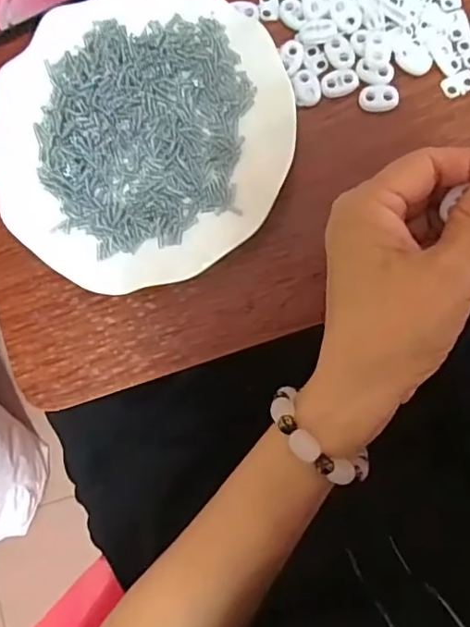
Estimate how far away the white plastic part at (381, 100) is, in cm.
33.2
